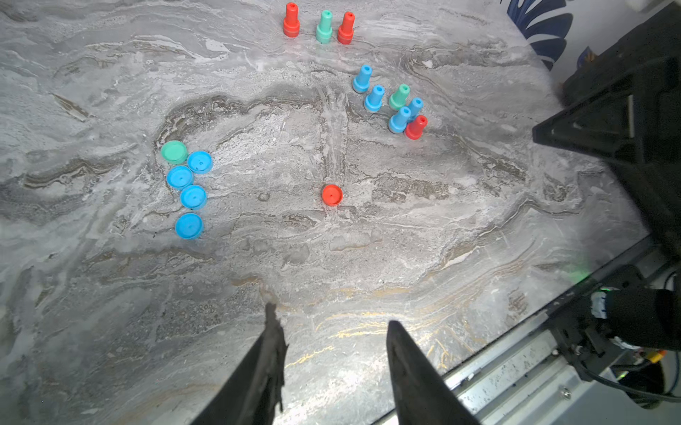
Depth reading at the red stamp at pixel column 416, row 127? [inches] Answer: 13.6
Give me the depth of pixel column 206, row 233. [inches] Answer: 10.3
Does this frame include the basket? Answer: nope
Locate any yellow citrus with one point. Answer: yellow citrus not visible
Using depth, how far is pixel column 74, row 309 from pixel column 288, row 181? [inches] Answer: 9.0
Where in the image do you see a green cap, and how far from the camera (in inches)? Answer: column 174, row 151, 11.0 inches
